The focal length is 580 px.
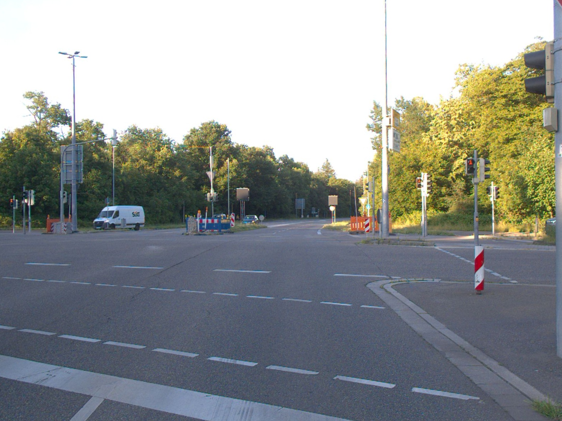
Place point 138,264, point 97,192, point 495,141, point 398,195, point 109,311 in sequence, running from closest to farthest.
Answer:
point 109,311
point 138,264
point 495,141
point 398,195
point 97,192

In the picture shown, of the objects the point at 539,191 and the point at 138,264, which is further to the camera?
the point at 539,191

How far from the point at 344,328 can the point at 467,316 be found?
191cm

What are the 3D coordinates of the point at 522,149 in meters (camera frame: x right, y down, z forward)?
(18.50, -4.44, 44.03)

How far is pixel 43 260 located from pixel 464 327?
46.7 feet

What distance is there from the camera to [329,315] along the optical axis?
27.2 feet

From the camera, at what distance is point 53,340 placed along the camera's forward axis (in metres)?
6.83

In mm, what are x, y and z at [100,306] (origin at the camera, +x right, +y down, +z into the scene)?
(-2803, 1428, 9177)

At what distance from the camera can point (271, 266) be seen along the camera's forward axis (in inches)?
594

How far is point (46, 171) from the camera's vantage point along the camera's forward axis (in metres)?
66.4

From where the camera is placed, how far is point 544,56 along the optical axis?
6158mm

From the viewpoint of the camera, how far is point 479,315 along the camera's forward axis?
8.18 meters

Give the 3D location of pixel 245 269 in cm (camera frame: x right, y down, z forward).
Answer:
(-88, 139, 1441)

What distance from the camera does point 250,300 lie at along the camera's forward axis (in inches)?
378

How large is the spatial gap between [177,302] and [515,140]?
153 ft

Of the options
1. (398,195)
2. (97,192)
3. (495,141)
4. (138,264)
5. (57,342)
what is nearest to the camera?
(57,342)

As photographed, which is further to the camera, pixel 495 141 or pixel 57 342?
pixel 495 141

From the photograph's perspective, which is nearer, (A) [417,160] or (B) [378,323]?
(B) [378,323]

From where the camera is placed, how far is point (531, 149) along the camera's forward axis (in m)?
42.8

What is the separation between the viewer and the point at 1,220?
6301 cm

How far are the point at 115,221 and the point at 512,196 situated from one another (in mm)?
38556

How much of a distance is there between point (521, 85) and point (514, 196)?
12247 mm

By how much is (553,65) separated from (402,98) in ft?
242
